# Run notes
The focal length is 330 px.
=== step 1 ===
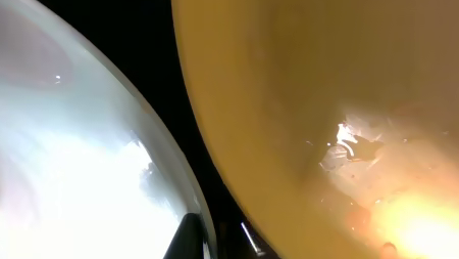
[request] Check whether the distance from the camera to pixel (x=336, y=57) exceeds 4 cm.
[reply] yes
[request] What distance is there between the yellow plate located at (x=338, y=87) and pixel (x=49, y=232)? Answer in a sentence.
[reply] The distance is about 10.2 cm.
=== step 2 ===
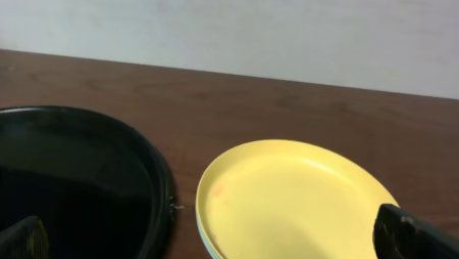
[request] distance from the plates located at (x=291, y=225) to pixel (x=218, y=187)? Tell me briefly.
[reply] About 7.8 cm apart.
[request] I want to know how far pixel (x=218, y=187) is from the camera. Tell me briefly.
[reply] Depth: 33.7 cm.
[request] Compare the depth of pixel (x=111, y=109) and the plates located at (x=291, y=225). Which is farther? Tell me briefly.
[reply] Probably pixel (x=111, y=109).
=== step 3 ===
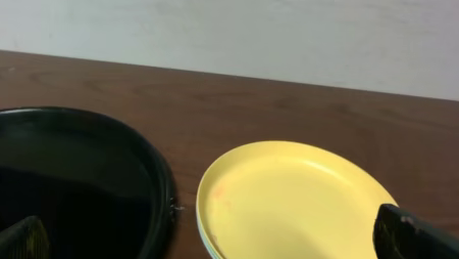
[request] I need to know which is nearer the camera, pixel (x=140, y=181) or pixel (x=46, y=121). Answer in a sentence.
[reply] It's pixel (x=140, y=181).
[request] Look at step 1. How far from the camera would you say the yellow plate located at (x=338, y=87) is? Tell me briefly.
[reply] 8.7 cm.
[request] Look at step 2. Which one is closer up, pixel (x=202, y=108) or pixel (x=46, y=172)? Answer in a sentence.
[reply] Pixel (x=46, y=172) is closer.
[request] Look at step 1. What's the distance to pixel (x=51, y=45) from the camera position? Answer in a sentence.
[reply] Its depth is about 8.5 cm.
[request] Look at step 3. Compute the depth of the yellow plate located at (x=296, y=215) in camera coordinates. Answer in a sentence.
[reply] The yellow plate located at (x=296, y=215) sits about 33.1 cm away.
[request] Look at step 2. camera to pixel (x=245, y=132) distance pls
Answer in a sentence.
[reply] It's 46.0 cm away.
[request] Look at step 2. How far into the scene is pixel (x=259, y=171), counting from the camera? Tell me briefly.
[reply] 36.5 cm from the camera.
